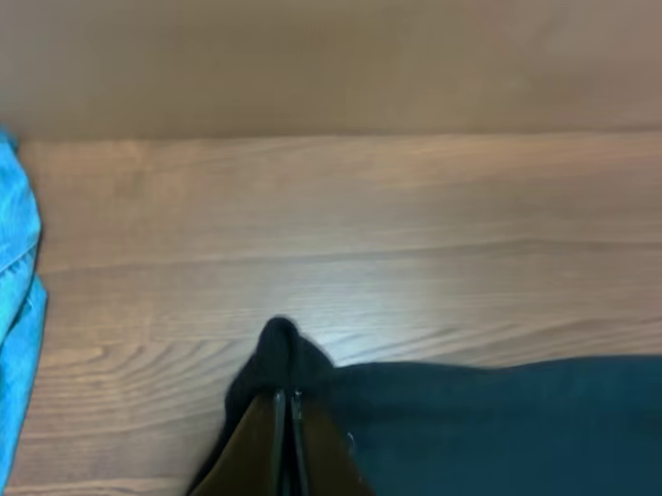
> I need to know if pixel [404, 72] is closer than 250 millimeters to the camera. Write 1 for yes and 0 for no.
0
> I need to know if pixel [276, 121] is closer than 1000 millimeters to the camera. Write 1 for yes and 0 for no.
1
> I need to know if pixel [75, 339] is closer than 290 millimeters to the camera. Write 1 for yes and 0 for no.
0
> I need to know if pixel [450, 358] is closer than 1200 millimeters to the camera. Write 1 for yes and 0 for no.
1
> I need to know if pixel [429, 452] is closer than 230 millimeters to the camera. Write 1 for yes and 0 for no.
0
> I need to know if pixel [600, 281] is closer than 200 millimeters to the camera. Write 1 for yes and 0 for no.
0
